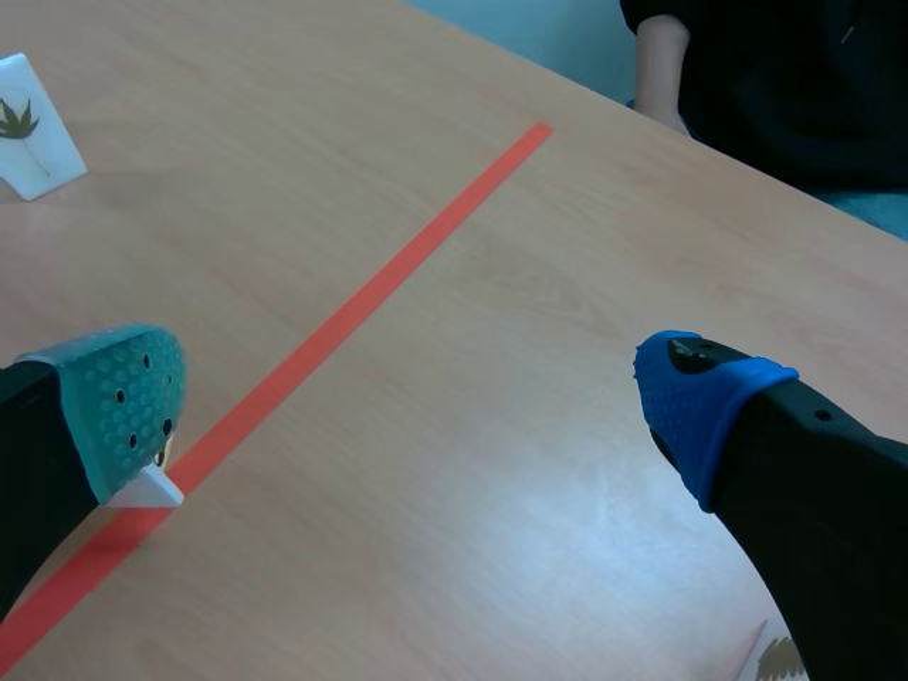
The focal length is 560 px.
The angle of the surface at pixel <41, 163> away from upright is 6°.
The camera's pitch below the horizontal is 56°.
